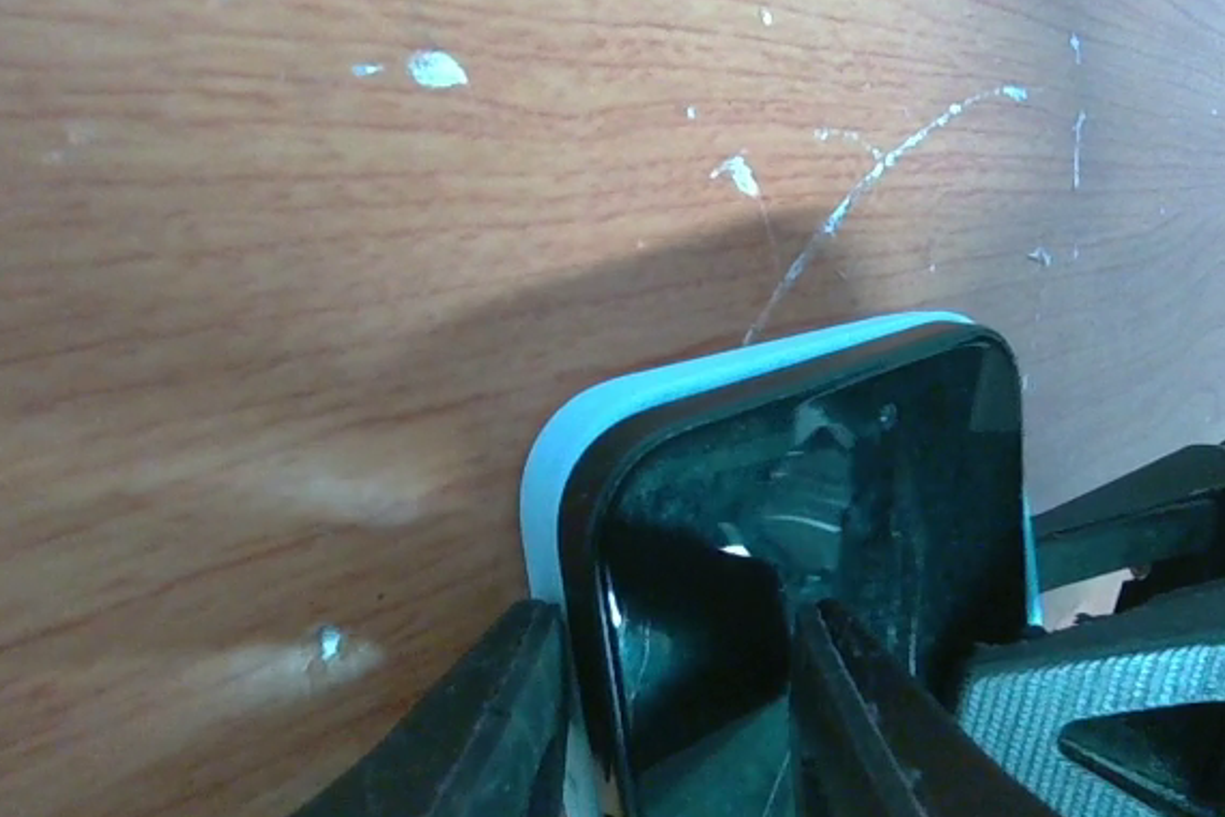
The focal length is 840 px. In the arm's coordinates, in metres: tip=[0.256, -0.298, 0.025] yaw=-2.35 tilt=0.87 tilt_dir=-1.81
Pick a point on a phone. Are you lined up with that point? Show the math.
Phone: at (725, 491)
Where the gripper would land if it went straight down: (679, 652)
Error right in the picture ≈ 0.002 m
Error up in the picture ≈ 0.019 m
Picture right, in the arm's axes = (cos(yaw), sin(yaw)) = (cos(-2.35), sin(-2.35)) = (-0.703, -0.711)
Picture up, in the arm's axes = (-sin(yaw), cos(yaw)) = (0.711, -0.703)
Move = error right · picture right + error up · picture up = 0.002 · (-0.703, -0.711) + 0.019 · (0.711, -0.703) = (0.012, -0.015) m
New position = tip + move = (0.256, -0.298) + (0.012, -0.015) = (0.268, -0.313) m
Length of the move = √(0.012² + (-0.015)²) = 0.019 m
Lined up (within 0.02 m)? 0.019 < 0.02, so yes
